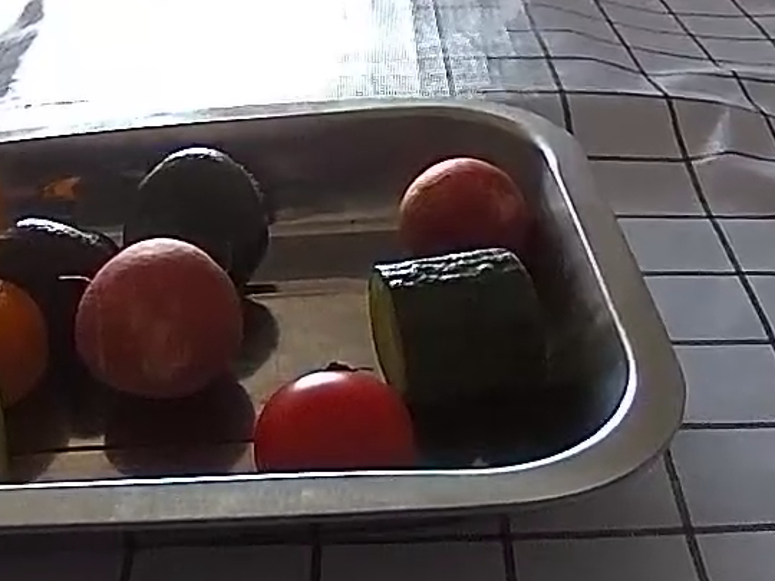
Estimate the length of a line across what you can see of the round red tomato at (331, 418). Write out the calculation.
True size ≈ 3.2 cm
Edge pixels: (256, 421), (409, 415)
Size in pixels = √((409 − 256)² + (421 − 415)²) = 153 px
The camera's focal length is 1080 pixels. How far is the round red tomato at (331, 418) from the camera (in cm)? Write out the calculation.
Depth = focal length × true size ÷ size in pixels = 1080 × 3.2 ÷ 153 = 22.6 cm
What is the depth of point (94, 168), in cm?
32.5
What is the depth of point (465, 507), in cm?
19.3
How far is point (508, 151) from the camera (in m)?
0.315
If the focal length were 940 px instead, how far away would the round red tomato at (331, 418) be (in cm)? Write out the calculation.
Depth = focal length × true size ÷ size in pixels = 940 × 3.2 ÷ 153 = 19.7 cm
